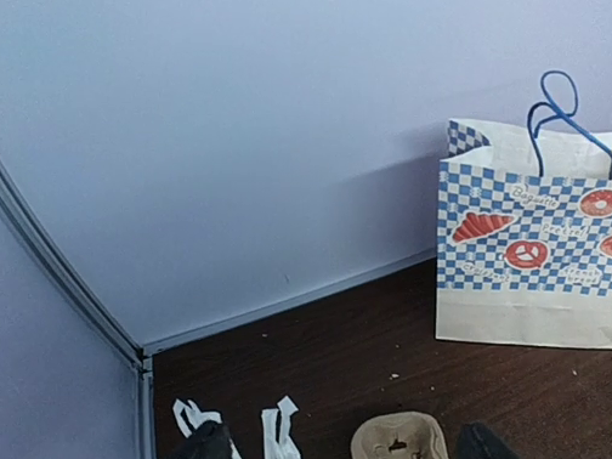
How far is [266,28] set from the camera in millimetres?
432

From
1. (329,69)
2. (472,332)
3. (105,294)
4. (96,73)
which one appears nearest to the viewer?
(96,73)

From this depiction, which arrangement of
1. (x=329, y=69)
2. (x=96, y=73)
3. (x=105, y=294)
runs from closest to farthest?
(x=96, y=73) → (x=329, y=69) → (x=105, y=294)

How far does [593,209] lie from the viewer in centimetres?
34.7

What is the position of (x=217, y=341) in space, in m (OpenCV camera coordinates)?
(-0.144, 0.181, 0.637)

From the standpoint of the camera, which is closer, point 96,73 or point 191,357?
point 96,73

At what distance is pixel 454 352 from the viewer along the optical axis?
523 mm

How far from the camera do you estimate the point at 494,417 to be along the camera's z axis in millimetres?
436

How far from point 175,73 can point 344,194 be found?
29.0 centimetres

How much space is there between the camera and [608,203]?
13.12 inches

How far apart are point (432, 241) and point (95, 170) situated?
0.545 meters

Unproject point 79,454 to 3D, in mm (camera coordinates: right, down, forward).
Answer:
(-296, 284, 416)

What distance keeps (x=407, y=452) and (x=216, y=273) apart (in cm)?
37.8

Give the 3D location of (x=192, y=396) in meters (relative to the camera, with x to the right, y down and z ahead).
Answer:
(-0.174, 0.249, 0.567)

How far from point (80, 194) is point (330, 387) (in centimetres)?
42.8

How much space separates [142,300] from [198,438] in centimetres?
59.3

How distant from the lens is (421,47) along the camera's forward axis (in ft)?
1.586

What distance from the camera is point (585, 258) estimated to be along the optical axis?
39.4cm

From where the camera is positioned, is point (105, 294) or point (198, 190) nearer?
point (198, 190)

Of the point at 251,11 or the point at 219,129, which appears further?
the point at 219,129

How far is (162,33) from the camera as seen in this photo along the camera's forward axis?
0.407 metres

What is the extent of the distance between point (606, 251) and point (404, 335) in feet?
0.993

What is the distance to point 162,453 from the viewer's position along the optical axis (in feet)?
1.643
